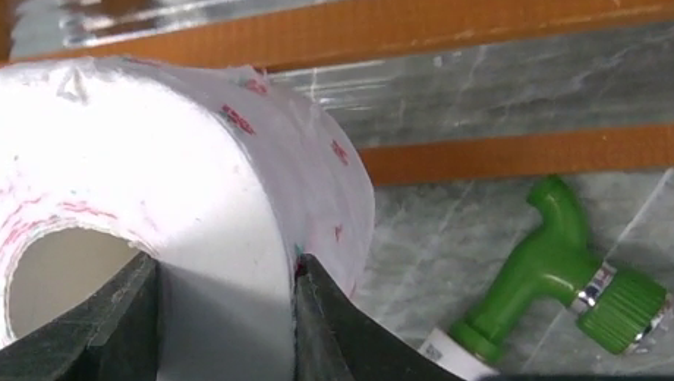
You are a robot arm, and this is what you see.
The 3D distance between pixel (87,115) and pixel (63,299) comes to 4.5 centimeters.
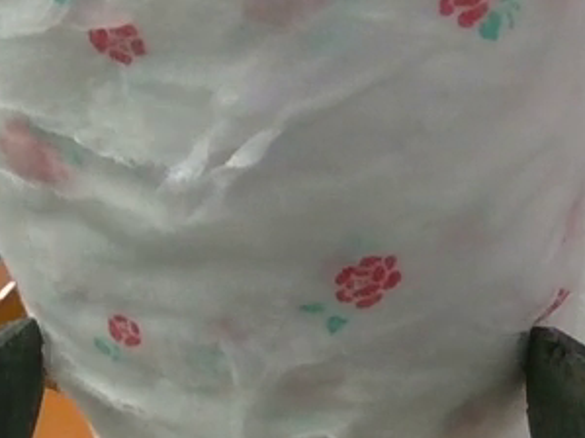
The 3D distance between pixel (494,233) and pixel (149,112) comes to 5.0 centimeters.
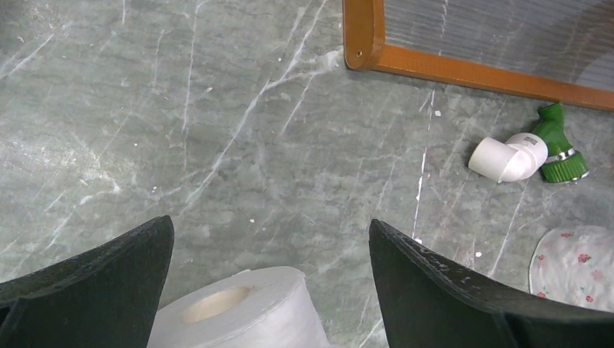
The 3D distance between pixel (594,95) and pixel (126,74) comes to 49.1 centimeters.
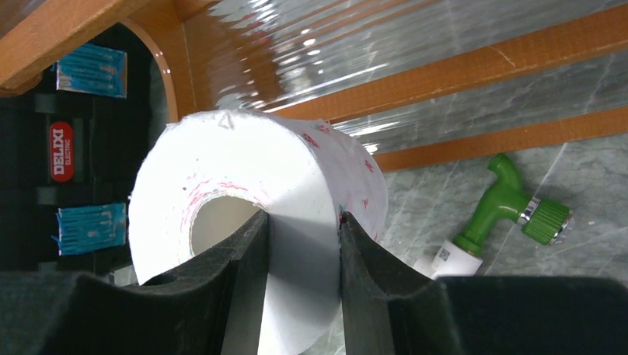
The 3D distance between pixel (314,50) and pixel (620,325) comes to 41.6 centimeters.
